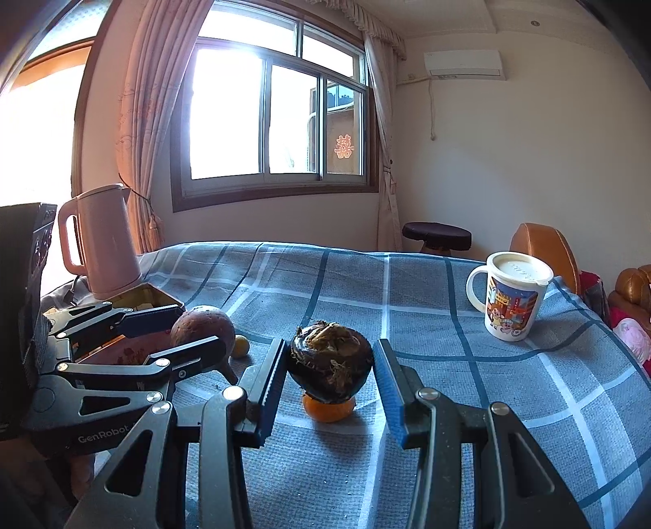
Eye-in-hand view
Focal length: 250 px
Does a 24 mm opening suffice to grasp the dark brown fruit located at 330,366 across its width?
no
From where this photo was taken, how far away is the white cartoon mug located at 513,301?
approx. 239 mm
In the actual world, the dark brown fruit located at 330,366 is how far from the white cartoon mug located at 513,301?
approx. 259 mm
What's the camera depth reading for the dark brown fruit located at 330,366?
approx. 105 mm
